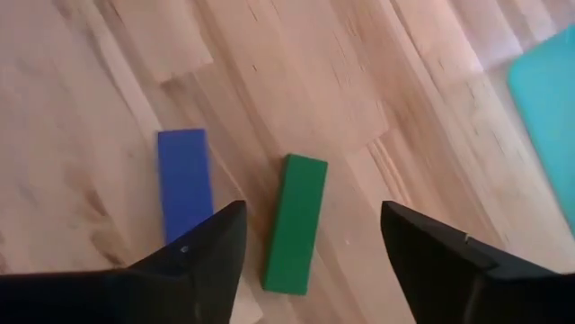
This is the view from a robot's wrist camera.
[request] How far across, left or right, is the blue block located at (184, 184) from the jaws?
A. 0.066 m to the right B. 0.066 m to the left
[reply] B.
[request] Give the horizontal offset in the image from the fingertips to the green block located at (295, 223). I need it in m.
[reply] 0.010 m to the left
[request] What is the remaining forward travel for the fingers to reach the blue block located at (184, 184)?
A. 0.018 m B. 0.039 m C. 0.083 m
[reply] B.
[request] How far is the green block located at (295, 223) beyond where the jaws currently end, along the gripper axis?
A. 0.041 m B. 0.004 m C. 0.009 m D. 0.019 m
[reply] A.
